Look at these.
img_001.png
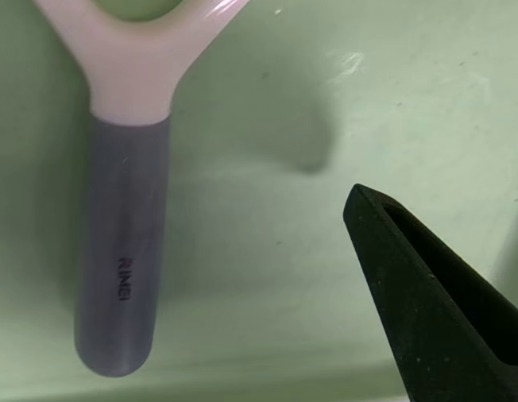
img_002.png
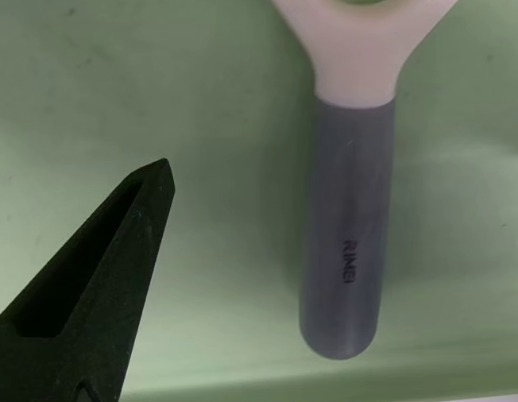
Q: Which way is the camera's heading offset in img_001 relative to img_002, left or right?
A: right
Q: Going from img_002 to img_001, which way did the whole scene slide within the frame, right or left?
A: left
